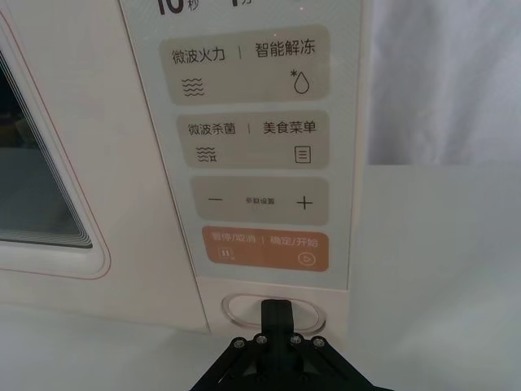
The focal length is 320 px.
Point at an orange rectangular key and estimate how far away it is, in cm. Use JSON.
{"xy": [266, 248], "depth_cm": 14.9}
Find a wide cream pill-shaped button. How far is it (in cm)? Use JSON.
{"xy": [245, 309], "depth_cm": 17.7}
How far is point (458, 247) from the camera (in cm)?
26.3
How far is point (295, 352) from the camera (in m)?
0.137
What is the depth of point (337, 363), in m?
0.125
